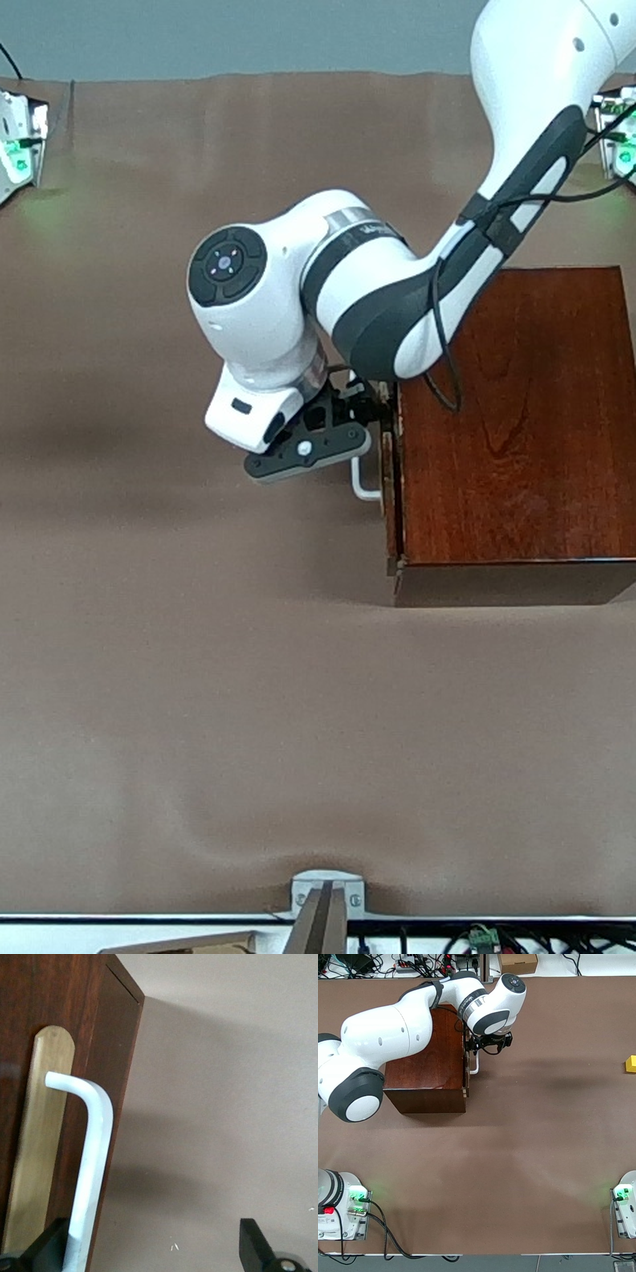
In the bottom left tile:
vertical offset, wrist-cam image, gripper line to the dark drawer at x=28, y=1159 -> 4.7 centimetres up.
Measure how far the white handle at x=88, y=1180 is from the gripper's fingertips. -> Roughly 5.8 centimetres.
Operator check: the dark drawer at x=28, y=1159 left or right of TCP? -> Left.
